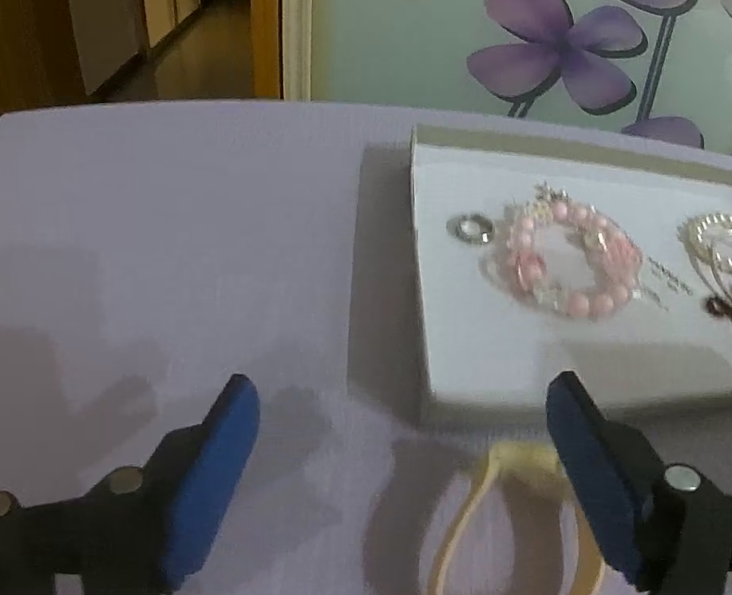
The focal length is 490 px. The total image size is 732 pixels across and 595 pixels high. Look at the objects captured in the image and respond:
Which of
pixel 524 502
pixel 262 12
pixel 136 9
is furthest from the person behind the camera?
pixel 136 9

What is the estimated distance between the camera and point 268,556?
0.152 meters

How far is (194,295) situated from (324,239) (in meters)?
0.074

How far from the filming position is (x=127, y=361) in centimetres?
20.0

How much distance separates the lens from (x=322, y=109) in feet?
1.151

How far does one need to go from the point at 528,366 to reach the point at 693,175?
0.226 m

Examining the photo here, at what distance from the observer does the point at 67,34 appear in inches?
51.72

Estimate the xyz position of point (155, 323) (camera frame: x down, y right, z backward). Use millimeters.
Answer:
(13, -99, -214)

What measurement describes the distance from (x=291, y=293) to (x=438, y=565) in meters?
0.140

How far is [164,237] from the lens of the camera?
0.253 meters

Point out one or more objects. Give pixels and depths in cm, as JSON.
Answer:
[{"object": "pale yellow strap watch", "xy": [509, 552], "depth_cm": 15.3}, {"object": "lilac tablecloth", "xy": [127, 249], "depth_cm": 24.5}]

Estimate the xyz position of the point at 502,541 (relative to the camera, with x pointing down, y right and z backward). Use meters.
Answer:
(0.089, 0.047, -0.157)

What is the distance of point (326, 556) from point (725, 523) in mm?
130

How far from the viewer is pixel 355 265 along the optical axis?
244mm

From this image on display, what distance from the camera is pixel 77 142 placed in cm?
31.8

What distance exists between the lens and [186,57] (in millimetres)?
2332

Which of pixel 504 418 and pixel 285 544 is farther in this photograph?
pixel 504 418
